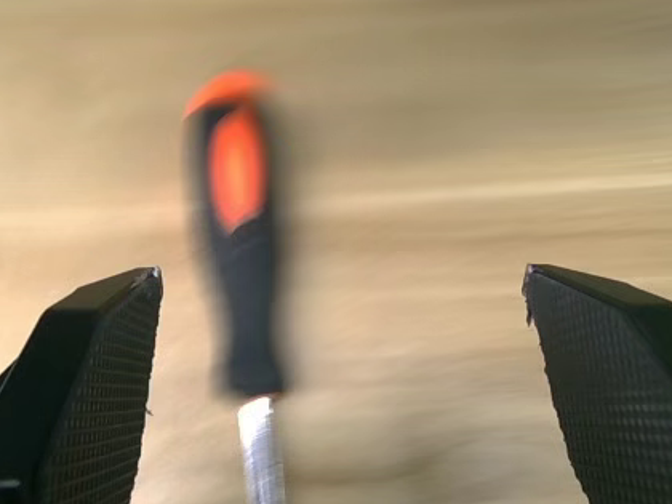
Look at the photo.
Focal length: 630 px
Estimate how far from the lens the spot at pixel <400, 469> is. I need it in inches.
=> About 6.6 in
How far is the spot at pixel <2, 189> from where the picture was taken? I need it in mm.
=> About 196 mm
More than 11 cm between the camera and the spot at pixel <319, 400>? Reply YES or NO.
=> YES
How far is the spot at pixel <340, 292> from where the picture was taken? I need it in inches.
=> About 7.3 in
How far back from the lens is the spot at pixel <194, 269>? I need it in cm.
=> About 18.6 cm
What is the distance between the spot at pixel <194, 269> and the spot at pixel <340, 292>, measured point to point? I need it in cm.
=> About 4.3 cm
